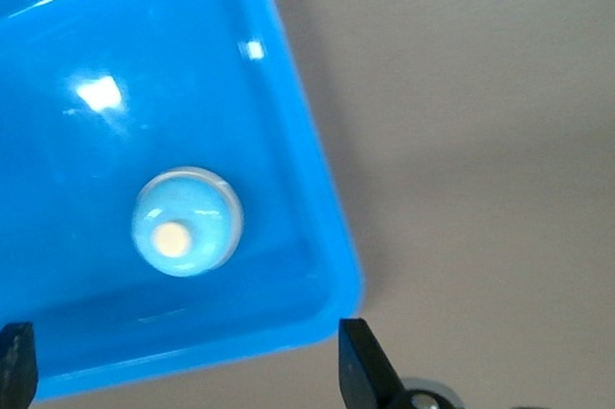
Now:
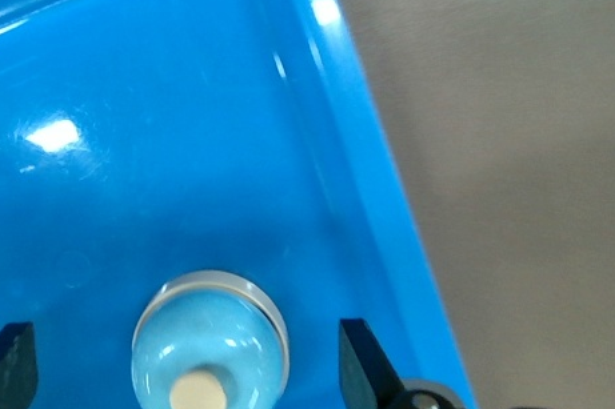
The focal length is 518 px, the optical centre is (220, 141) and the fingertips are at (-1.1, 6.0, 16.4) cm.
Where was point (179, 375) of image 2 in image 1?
[159, 224]
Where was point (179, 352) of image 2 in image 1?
[160, 211]
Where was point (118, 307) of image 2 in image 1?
[128, 189]
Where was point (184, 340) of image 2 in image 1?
[165, 205]
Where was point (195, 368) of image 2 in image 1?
[170, 221]
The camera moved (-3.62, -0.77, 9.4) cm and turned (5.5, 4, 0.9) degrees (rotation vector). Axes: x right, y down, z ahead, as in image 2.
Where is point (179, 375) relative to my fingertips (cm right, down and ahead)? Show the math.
Same point in image 1: (159, 224)
Lens distortion: small
Corrected for the turn = (159, 224) rotated by (-5.5, -4, -0.9) degrees = (122, 278)
Parallax in y = 278 − 375 = -97 px
Pixels from centre = 278 − 141 = 137 px
Depth = (focal length × move down − pixels from centre × move ahead) ÷ parallax = (518 × (-0.77) − 137 × 9.4) ÷ (-97) = (-398.86 − 1287.8) ÷ (-97) = -1686.66 ÷ (-97) = 17.4 cm
Right of the camera = (x − centre x) × depth ÷ focal length = (179 − 220) × 17.4 ÷ 518 = -1.4 cm
Down from the camera = (y − centre y) × depth ÷ focal length = (375 − 141) × 17.4 ÷ 518 = 7.9 cm
Offset = (right, down, depth) − fingertips = (-1.4, 7.9, 17.4) − (-1.1, 6.0, 16.4) = (-0.3, 1.9, 1.0) cm
Between the fingers? no
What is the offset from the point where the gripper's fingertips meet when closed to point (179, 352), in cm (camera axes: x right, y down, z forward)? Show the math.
Same point in image 1: (160, 211)
Lens distortion: small
Corrected for the turn = (160, 211) rotated by (-5.5, -4, -0.9) degrees = (123, 265)
Parallax in y = 265 − 352 = -87 px
Pixels from centre = 265 − 141 = 124 px
Depth = (focal length × move down − pixels from centre × move ahead) ÷ parallax = (518 × (-0.77) − 124 × 9.4) ÷ (-87) = (-398.86 − 1165.6) ÷ (-87) = -1564.46 ÷ (-87) = 18.0 cm
Right of the camera = (x − centre x) × depth ÷ focal length = (179 − 220) × 18.0 ÷ 518 = -1.4 cm
Down from the camera = (y − centre y) × depth ÷ focal length = (352 − 141) × 18.0 ÷ 518 = 7.3 cm
Offset = (right, down, depth) − fingertips = (-1.4, 7.3, 18.0) − (-1.1, 6.0, 16.4) = (-0.3, 1.3, 1.6) cm
Between the fingers? maybe
